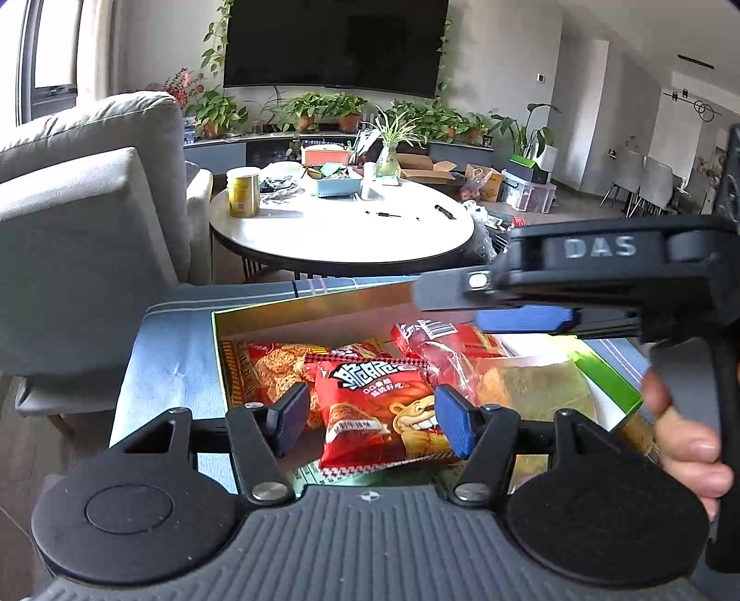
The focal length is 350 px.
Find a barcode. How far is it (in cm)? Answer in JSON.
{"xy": [435, 328], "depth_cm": 26.7}
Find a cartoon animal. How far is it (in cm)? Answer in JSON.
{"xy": [415, 420], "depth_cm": 17.8}
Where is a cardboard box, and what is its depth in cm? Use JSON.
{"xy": [417, 168], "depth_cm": 223.4}
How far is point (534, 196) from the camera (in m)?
2.467
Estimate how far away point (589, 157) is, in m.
3.214
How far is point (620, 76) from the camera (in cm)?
263.9
